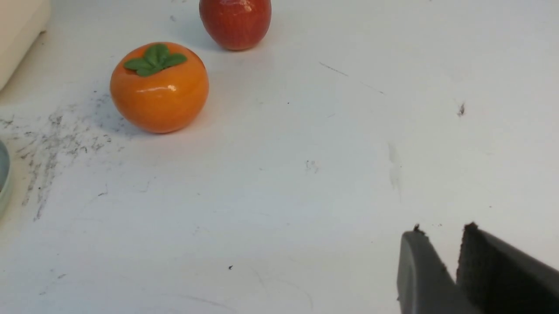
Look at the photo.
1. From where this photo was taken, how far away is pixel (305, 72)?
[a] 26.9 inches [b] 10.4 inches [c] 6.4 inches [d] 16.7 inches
[d]
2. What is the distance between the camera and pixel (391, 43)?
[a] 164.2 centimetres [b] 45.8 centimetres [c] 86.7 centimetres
[b]
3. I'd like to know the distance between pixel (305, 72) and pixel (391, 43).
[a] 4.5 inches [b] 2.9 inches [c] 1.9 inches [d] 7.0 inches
[a]
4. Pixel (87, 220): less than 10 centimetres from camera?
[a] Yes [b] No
[b]
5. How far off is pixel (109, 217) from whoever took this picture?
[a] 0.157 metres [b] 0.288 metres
[b]
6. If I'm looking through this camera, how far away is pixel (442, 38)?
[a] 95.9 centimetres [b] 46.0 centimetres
[b]
